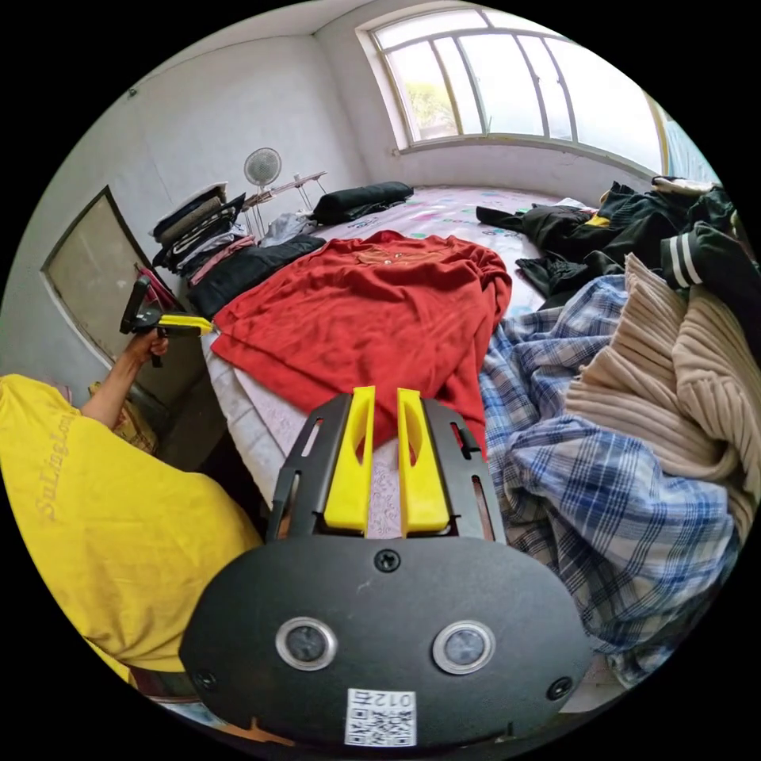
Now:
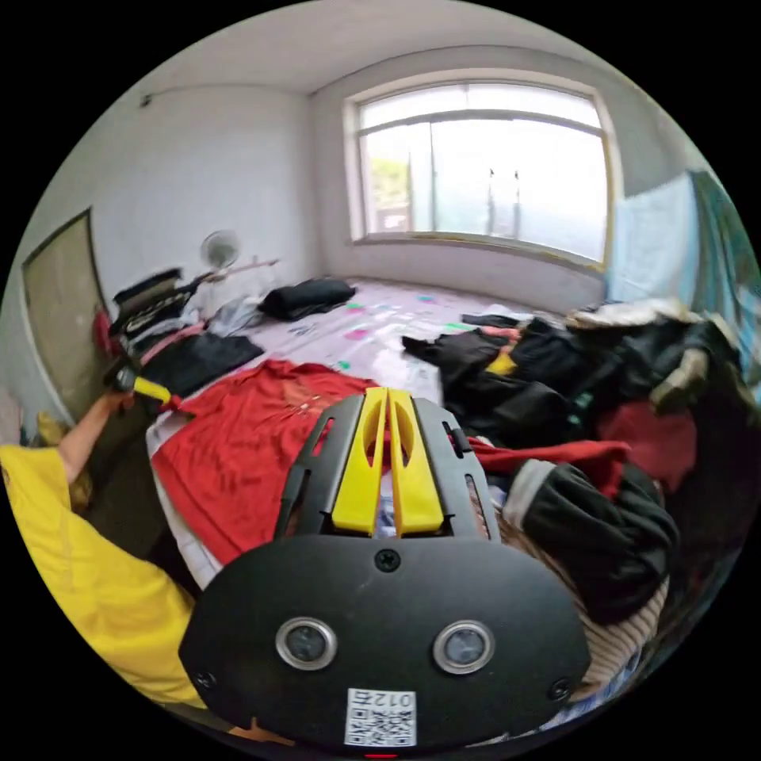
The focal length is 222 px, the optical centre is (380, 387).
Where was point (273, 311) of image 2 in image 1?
[326, 218]
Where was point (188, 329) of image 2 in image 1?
[239, 241]
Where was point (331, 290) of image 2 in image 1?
[387, 189]
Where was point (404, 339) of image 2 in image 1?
[481, 212]
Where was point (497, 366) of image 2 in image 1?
[591, 222]
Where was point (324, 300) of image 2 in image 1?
[381, 199]
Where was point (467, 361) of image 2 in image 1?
[559, 216]
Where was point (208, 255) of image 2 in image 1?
[250, 171]
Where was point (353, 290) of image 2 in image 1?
[411, 189]
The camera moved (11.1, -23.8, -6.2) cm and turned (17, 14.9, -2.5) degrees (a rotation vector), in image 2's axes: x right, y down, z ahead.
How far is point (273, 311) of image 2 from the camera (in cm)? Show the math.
Match in image 1: (326, 218)
Lens distortion: too large to triangulate
Depth ~ 143.9 cm
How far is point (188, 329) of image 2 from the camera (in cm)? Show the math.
Match in image 1: (239, 241)
Lens distortion: too large to triangulate
Depth ~ 94.8 cm
